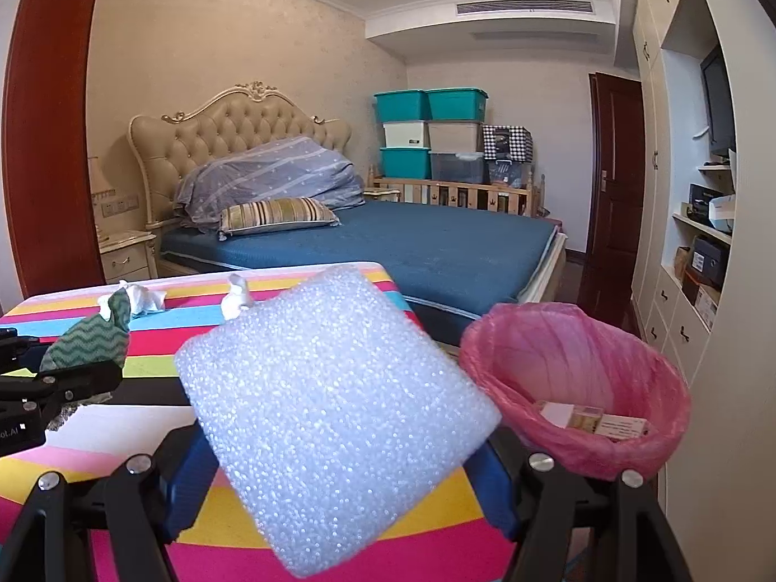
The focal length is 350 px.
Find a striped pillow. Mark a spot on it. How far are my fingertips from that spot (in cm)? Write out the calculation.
Where the fingertips would meet: at (343, 400), depth ≈ 12.9 cm
Striped pillow: at (281, 214), depth ≈ 151.2 cm
Ahead = object depth - fingertip depth = 151.2 - 12.9 = 138.3 cm
Right of the fingertips ≈ -27.0 cm
Down from the fingertips ≈ -44.5 cm
Total distance = √(ahead² + right² + down²) = √(138.3² + (-27.0)² + (-44.5)²) = 147.8 cm
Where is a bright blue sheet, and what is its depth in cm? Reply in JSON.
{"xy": [455, 262], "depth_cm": 101.1}
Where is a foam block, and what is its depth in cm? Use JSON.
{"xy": [334, 414], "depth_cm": 7.2}
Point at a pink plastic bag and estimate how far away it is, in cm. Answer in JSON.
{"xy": [524, 353], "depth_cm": 34.6}
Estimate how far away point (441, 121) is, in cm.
294.1
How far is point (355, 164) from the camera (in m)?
3.286
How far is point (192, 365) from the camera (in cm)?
8.3
